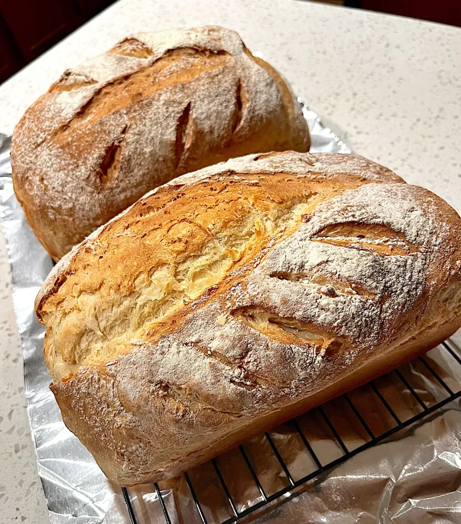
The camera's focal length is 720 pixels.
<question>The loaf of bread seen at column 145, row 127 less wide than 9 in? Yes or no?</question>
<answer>yes</answer>
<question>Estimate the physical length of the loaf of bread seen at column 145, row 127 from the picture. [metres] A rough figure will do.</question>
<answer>Best guess, 0.21 m.</answer>
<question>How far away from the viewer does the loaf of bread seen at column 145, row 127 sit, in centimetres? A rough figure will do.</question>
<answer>That's 52 cm.</answer>
